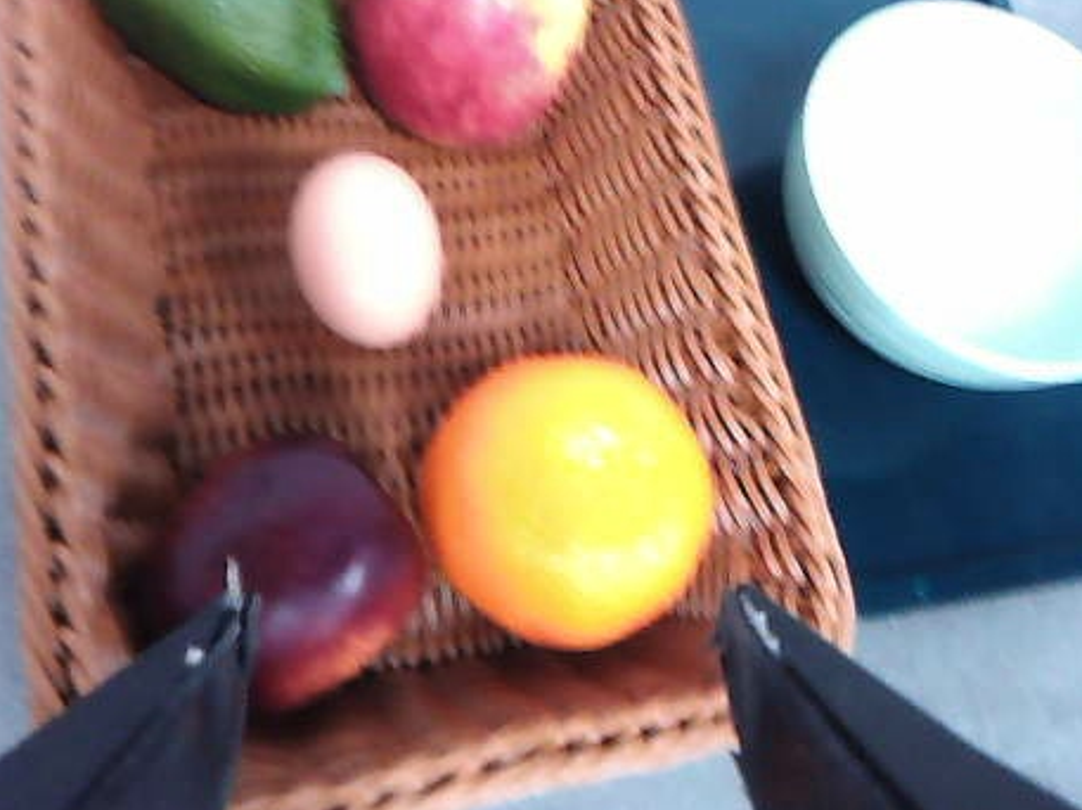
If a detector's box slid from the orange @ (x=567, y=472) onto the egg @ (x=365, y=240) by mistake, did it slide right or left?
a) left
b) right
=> a) left
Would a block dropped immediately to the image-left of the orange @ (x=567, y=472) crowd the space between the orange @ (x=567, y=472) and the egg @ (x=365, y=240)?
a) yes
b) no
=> a) yes
